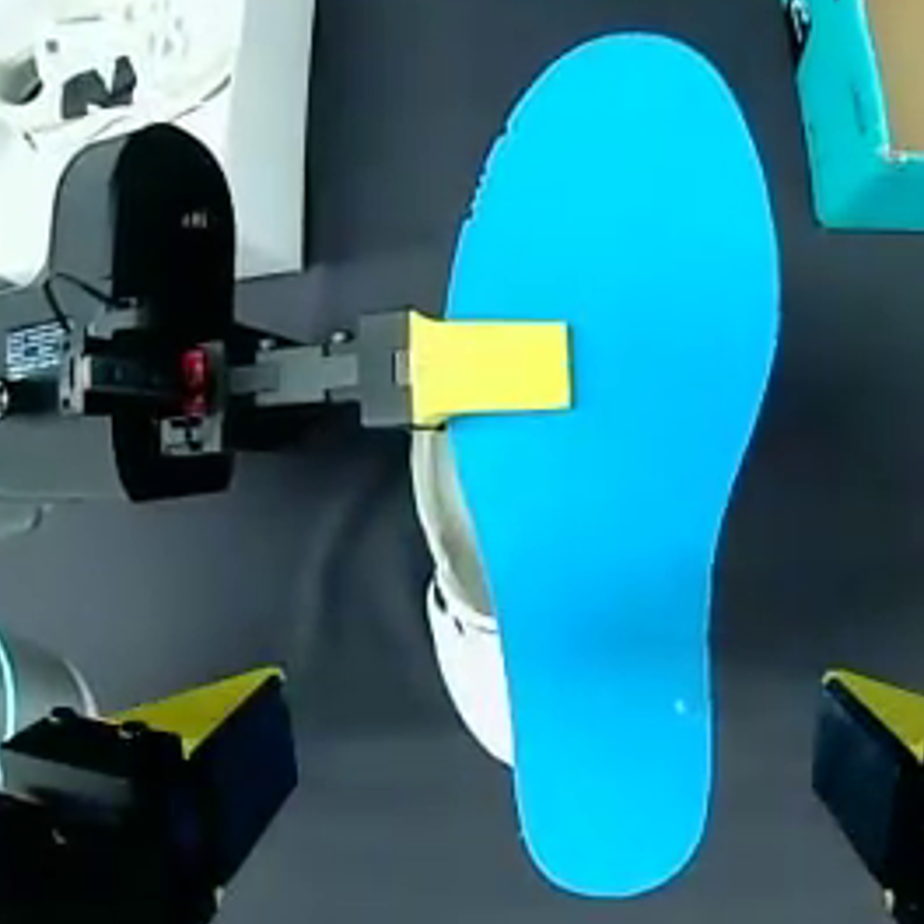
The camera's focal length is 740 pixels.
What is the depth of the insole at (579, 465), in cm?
19.3
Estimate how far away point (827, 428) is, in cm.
51.0
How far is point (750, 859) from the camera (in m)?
0.508
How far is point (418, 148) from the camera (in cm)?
53.8
